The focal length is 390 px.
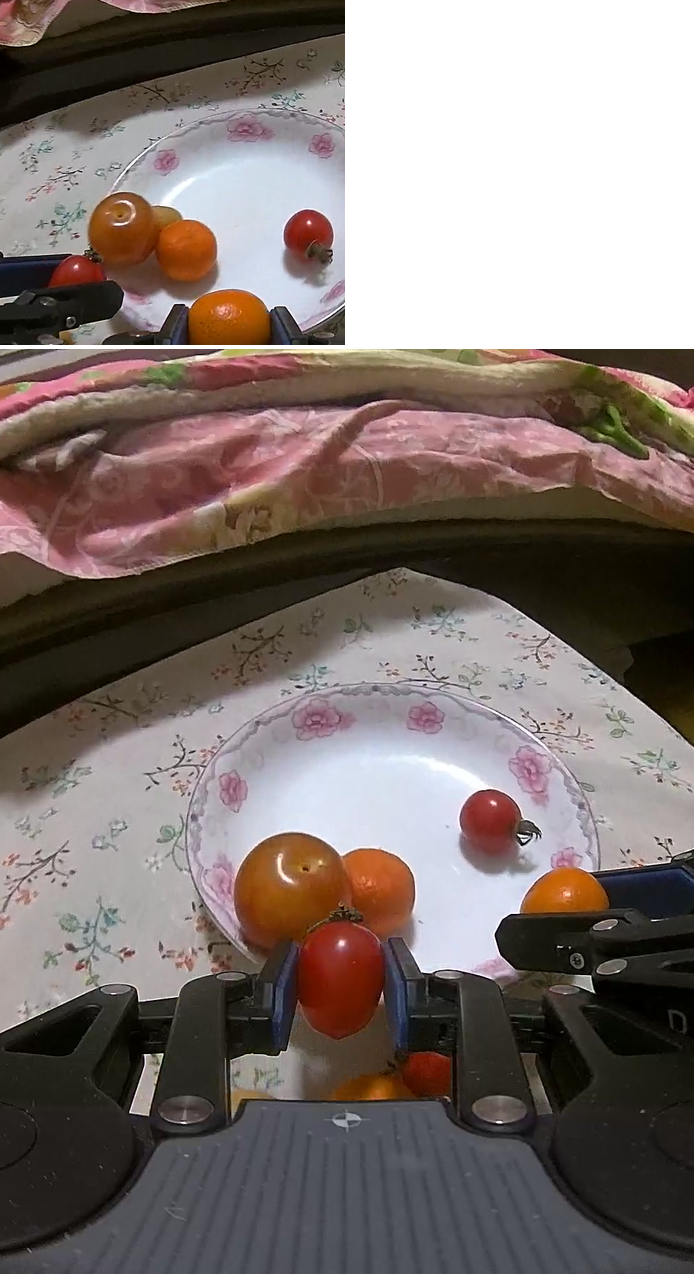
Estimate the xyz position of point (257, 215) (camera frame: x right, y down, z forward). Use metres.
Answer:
(0.055, 0.028, 0.254)

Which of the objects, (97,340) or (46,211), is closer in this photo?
(97,340)

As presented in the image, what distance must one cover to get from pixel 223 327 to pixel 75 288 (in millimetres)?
70

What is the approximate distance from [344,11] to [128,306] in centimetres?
32.5

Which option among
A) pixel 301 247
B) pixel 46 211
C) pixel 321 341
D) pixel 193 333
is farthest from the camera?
pixel 46 211

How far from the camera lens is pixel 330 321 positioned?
0.631ft

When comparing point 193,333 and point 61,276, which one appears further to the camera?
point 61,276

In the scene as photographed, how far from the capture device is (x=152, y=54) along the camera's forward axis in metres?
0.399

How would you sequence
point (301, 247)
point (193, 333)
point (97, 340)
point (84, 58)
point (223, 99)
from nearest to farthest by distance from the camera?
point (193, 333) < point (301, 247) < point (97, 340) < point (223, 99) < point (84, 58)

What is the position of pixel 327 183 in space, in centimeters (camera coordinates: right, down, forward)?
(10.2, 0.6, 24.8)

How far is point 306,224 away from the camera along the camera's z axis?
207mm

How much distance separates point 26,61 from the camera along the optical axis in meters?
0.457

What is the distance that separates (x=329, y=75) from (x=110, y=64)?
0.225m

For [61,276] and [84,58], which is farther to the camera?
[84,58]

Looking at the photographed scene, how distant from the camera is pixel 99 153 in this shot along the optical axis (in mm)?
364

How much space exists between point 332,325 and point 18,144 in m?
0.382

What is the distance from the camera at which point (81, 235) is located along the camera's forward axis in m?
0.305

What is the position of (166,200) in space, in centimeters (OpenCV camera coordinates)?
(-0.5, 2.0, 28.5)

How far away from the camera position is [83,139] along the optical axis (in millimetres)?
401

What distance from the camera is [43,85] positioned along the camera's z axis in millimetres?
444

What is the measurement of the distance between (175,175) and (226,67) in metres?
0.149

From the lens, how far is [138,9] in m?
0.352

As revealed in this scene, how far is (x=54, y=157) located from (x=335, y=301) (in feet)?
1.007
